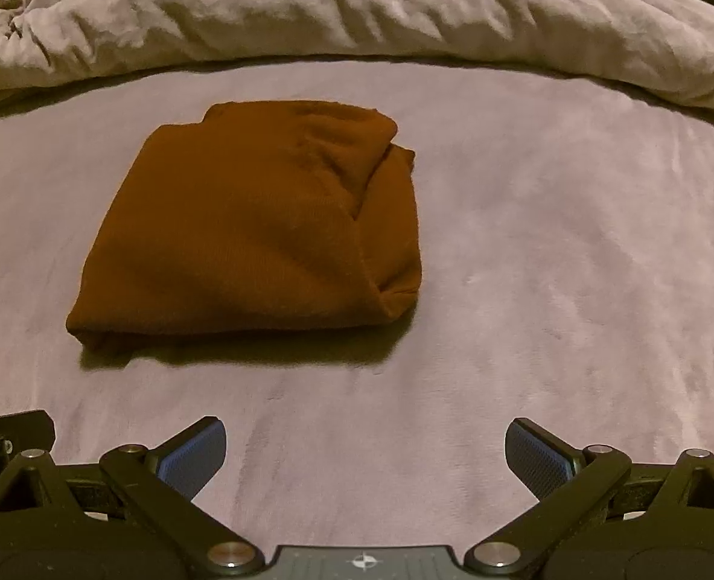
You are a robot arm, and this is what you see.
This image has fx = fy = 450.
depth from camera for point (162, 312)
25.7 cm.

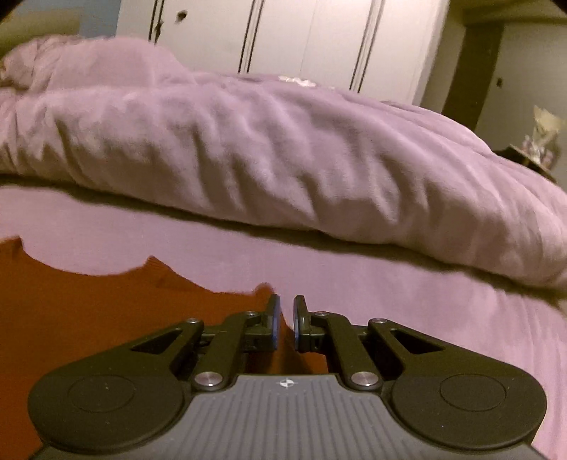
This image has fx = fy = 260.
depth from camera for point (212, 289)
21.0 cm.

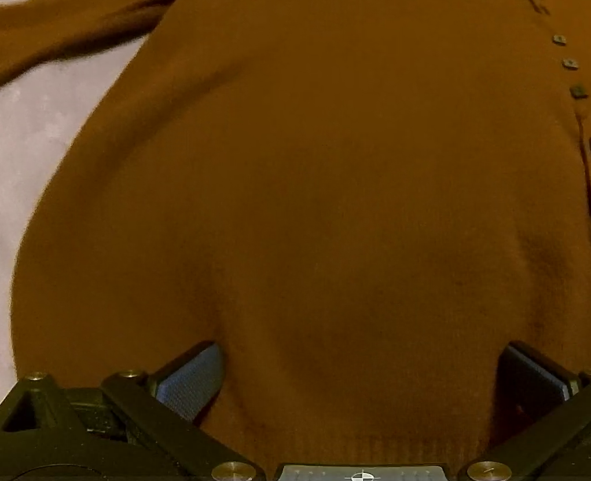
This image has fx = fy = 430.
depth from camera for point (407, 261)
14.9 cm.

